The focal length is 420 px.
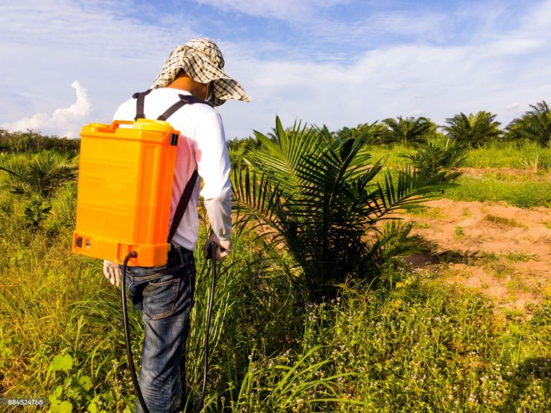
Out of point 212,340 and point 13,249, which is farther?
point 13,249

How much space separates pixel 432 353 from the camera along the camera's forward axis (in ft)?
8.66

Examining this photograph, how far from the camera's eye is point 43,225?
503cm

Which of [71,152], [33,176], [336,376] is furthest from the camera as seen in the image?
[71,152]

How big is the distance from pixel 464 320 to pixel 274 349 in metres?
1.44

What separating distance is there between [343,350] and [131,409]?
4.29ft

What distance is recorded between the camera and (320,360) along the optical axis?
8.37 feet

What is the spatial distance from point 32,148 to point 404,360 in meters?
13.6

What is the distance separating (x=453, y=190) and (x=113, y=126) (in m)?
7.43

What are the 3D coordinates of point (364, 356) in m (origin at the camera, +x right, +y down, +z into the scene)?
(0.55, 0.93, 2.58)

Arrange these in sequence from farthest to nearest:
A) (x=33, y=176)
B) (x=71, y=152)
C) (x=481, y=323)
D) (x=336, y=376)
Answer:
(x=71, y=152), (x=33, y=176), (x=481, y=323), (x=336, y=376)

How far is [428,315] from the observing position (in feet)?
10.3

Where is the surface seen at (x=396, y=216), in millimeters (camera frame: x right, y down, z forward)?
(1885, 150, 6488)

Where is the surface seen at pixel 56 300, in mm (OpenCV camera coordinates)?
(-1541, 658, 2924)

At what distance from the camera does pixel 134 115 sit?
5.69ft

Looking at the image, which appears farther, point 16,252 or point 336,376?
point 16,252

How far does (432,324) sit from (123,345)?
2.13 metres

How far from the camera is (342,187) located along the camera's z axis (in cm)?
315

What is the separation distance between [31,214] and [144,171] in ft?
14.1

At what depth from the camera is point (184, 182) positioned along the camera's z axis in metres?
1.71

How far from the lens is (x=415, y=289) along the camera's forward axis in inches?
137

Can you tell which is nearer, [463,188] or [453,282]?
[453,282]

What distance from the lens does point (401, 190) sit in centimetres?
320
